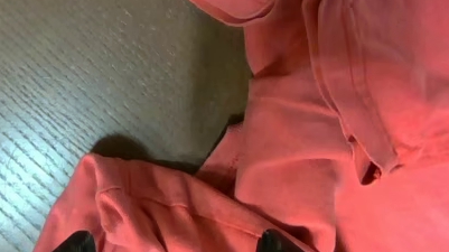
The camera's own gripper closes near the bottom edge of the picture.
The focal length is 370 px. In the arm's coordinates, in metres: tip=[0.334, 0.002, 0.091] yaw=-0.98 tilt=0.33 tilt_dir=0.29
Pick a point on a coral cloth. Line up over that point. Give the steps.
Coral cloth: at (372, 162)
Going straight down, the gripper lands at: (157, 161)
Offset right in the image ≈ 0.102 m
Offset up in the image ≈ 0.004 m
Image right, in the arm's axes = (cos(yaw), sin(yaw)) = (cos(-0.98), sin(-0.98)) = (0.557, -0.830)
Image up, in the arm's axes = (-sin(yaw), cos(yaw)) = (0.830, 0.557)
Move = offset right * image right + offset up * image up = 0.102 * (0.557, -0.830) + 0.004 * (0.830, 0.557) = (0.060, -0.082) m
Goal = tip + move = (0.334, 0.002) + (0.060, -0.082) = (0.394, -0.080) m
Distance to move = sqrt(0.060^2 + (-0.082)^2) = 0.102 m
Lined up before the move (within 0.02 m)? 0.102 >= 0.02, so no
